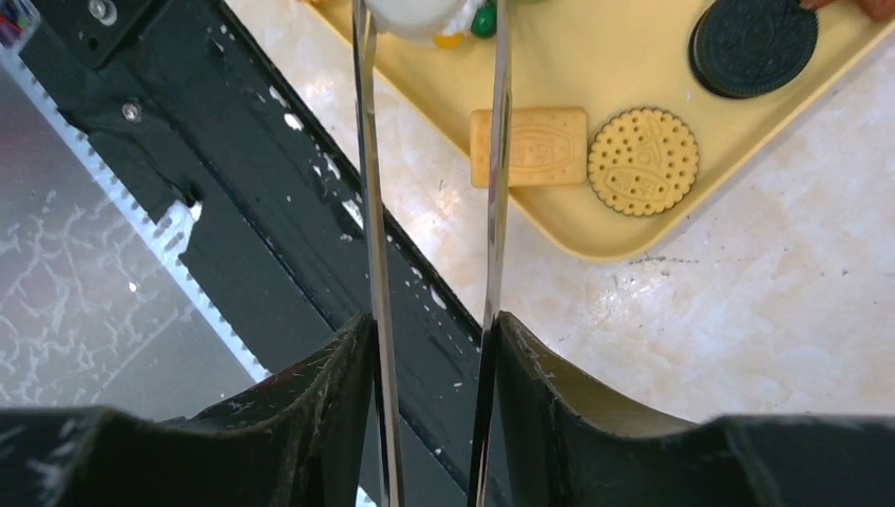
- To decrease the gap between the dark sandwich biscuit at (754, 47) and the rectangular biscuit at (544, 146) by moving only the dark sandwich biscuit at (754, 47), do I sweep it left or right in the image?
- Left
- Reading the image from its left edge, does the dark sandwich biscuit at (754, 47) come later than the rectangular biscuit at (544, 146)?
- Yes
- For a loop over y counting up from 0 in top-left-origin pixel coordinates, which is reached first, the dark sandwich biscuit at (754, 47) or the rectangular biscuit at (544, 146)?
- The dark sandwich biscuit
